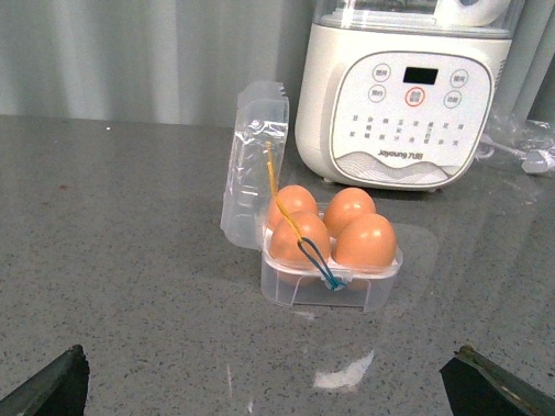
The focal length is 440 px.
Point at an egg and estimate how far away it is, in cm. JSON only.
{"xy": [365, 246], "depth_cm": 29.6}
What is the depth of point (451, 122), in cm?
43.7
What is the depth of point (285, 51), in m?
0.669
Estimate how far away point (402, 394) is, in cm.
25.3
